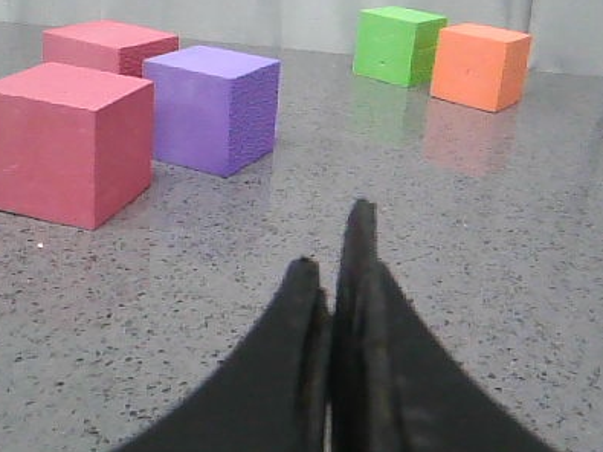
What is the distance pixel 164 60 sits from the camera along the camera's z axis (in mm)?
433

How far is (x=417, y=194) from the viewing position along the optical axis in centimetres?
43.8

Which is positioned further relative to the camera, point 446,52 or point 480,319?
point 446,52

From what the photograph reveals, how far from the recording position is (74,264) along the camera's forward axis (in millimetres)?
339

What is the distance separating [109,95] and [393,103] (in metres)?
0.304

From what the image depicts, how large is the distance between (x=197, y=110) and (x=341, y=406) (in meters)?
0.345

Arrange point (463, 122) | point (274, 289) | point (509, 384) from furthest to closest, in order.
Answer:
point (463, 122) > point (274, 289) > point (509, 384)

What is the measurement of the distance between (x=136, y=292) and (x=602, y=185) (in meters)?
0.308

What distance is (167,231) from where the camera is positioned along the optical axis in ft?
1.225

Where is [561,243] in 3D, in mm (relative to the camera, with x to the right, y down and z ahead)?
(137, 9, 393)

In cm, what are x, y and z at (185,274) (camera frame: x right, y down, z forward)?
(-5.1, 2.1, 33.7)

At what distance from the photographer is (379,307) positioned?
3.93 inches

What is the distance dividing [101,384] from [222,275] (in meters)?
0.083

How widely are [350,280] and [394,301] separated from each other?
0.048ft

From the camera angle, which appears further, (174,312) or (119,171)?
(119,171)

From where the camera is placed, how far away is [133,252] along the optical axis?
352 millimetres

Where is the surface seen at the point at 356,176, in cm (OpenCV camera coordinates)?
(3.4, -3.0, 45.6)

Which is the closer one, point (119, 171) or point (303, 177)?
point (119, 171)

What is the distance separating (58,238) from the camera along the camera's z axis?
0.359 metres

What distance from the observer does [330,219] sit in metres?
0.399

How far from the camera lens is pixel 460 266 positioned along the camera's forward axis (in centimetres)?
36.1

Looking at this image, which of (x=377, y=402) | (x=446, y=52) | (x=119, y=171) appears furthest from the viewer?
(x=446, y=52)

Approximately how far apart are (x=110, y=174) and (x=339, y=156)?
0.544ft
